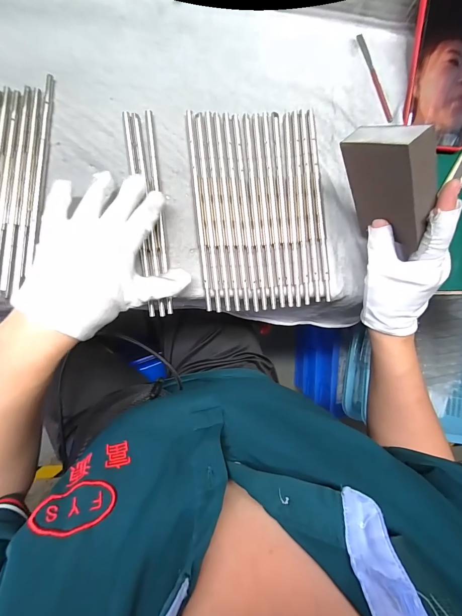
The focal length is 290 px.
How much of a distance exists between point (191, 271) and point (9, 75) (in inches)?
10.47

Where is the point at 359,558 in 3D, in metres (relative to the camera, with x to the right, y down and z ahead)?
(0.067, 0.131, 0.153)

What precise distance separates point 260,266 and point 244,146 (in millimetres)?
133

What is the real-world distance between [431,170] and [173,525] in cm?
30.7

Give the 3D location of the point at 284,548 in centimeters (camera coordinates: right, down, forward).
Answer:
(3.1, 13.7, 16.7)

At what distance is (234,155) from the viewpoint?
317 mm

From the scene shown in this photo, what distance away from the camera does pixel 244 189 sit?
317mm

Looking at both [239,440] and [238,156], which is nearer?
[239,440]

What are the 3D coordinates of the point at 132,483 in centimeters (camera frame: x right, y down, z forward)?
(-7.0, 12.4, 20.7)

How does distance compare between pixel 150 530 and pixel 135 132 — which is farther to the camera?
pixel 135 132

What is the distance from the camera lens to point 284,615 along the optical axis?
142 mm

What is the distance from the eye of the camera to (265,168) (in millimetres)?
320

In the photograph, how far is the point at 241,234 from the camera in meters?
0.315

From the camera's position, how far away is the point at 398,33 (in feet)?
1.101

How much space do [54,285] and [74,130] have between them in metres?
0.176

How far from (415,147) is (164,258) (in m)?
0.231

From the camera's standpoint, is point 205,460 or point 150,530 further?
point 205,460

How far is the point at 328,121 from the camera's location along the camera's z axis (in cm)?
32.9

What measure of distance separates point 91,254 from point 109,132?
0.144 m

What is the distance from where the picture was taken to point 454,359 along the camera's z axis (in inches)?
25.59

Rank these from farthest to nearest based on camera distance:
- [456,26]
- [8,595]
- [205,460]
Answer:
1. [456,26]
2. [205,460]
3. [8,595]

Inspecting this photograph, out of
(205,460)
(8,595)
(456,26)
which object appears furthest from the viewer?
(456,26)

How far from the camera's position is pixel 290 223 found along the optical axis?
12.62 inches
